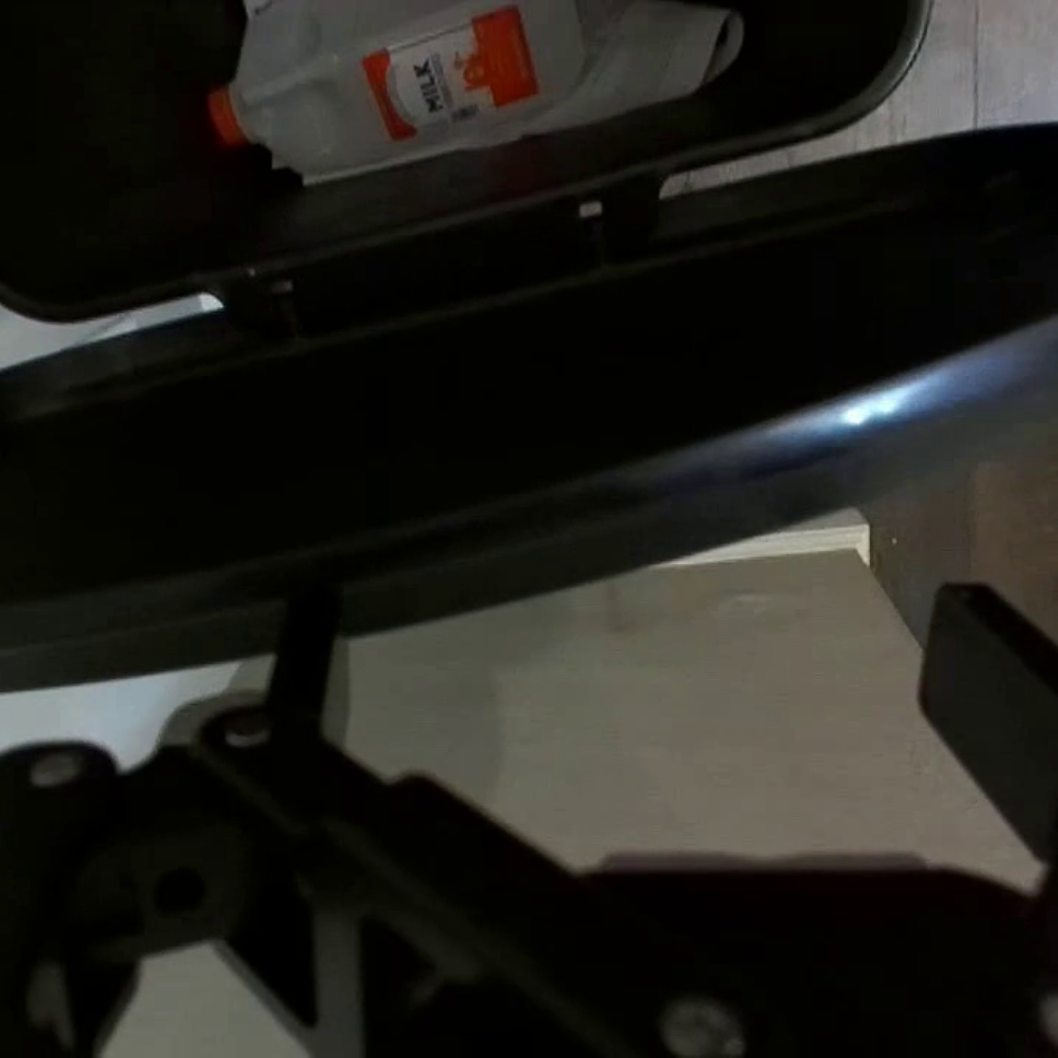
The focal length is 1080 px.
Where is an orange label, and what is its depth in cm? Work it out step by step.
Position in the image: (453, 75)
Edge pixels: (377, 102), (528, 49)
Size in pixels = sqrt((528 - 377)**2 + (102 - 49)**2) = 160 px
True size ~ 10.3 cm
Distance from the camera = focal length * true size / size in pixels = 1080 * 10.3 / 160 = 69.5 cm
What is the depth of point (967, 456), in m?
0.157
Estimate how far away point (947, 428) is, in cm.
15.4
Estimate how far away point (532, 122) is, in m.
0.722
